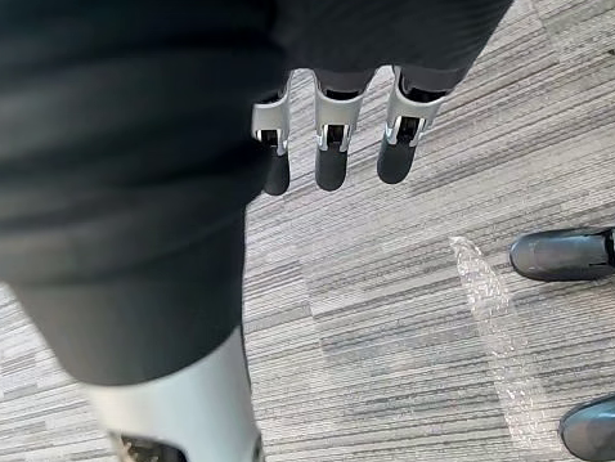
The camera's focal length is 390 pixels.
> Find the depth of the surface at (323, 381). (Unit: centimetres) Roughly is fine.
68 cm
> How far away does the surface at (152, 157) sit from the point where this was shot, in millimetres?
48 mm
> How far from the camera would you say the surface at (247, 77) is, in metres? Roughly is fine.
0.06 m
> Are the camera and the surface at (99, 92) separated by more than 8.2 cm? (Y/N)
N
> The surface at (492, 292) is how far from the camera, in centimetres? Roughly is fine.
56 cm
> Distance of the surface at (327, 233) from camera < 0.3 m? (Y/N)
N
